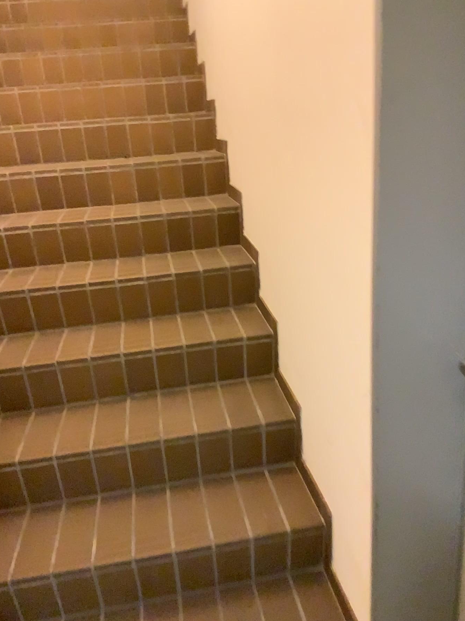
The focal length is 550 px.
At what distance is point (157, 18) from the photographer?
338 centimetres

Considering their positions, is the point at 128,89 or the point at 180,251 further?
the point at 128,89

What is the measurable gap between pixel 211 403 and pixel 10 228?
1.13 meters

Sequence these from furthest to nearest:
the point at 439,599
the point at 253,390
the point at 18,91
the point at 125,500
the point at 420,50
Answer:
the point at 18,91
the point at 253,390
the point at 125,500
the point at 439,599
the point at 420,50

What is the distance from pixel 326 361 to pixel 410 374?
15.3 inches

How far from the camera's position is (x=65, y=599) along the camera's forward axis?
58.4 inches

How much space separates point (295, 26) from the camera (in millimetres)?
1304

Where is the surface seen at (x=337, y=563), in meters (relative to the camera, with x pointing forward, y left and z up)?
(1.50, -0.28, -0.68)

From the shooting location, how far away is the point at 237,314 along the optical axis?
2.12 metres

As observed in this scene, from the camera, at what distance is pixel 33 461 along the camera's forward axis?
1.64 metres

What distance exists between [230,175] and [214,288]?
608 mm

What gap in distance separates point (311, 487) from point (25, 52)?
2784mm

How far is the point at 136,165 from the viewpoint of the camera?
8.48ft

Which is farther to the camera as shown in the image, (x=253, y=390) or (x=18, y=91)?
(x=18, y=91)

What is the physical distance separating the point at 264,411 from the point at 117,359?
1.70 feet

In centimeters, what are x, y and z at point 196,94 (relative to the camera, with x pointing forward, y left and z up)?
(288, 19, 112)

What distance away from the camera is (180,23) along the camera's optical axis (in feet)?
10.8

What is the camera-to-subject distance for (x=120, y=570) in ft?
4.84

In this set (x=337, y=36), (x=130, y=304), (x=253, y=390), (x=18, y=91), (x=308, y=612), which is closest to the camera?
(x=337, y=36)

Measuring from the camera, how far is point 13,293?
6.66 feet

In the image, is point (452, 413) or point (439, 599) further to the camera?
point (439, 599)

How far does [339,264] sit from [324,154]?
25cm

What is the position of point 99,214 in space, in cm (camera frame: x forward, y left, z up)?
(239, 57, 41)
